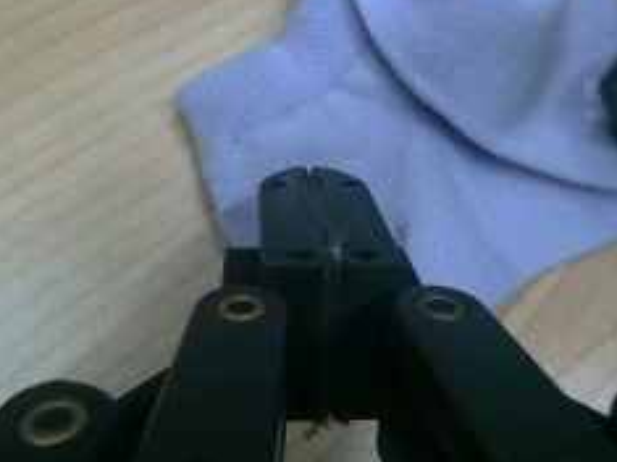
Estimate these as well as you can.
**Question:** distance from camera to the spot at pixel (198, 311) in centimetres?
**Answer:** Along the camera's viewing axis, the spot at pixel (198, 311) is 6.9 centimetres out.

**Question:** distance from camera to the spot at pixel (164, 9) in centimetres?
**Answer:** Along the camera's viewing axis, the spot at pixel (164, 9) is 13.5 centimetres out.

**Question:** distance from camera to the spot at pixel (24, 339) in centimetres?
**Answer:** Along the camera's viewing axis, the spot at pixel (24, 339) is 9.9 centimetres out.

